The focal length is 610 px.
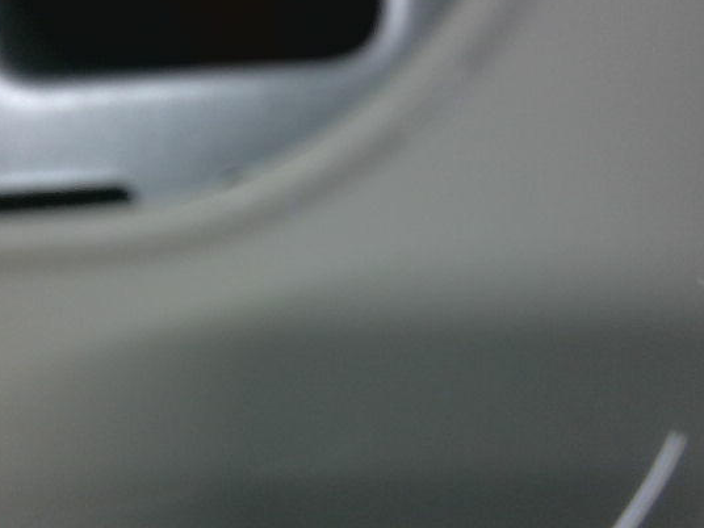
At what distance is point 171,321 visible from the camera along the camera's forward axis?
16.2 centimetres

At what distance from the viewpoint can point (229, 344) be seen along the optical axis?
6.44 inches

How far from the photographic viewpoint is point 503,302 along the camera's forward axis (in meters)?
0.17

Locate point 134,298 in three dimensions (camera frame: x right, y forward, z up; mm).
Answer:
(-58, 161, -9)

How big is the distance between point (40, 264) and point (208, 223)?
4.6 cm

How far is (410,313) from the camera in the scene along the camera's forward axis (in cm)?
16.7

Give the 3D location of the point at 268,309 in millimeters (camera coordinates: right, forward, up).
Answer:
(-23, 164, -12)

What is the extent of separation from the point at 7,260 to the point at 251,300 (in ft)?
0.22

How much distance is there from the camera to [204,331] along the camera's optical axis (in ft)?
0.53

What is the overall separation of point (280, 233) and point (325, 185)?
18 mm

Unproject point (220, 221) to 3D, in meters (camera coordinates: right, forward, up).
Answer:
(-0.036, 0.167, 0.012)

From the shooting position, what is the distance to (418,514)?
6.41 inches

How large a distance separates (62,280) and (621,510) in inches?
6.50

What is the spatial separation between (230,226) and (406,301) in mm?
53

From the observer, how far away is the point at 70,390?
0.16 m

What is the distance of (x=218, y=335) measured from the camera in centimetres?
16.3

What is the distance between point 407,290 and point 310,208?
0.04 m

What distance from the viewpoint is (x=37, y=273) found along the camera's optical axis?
15.9 centimetres
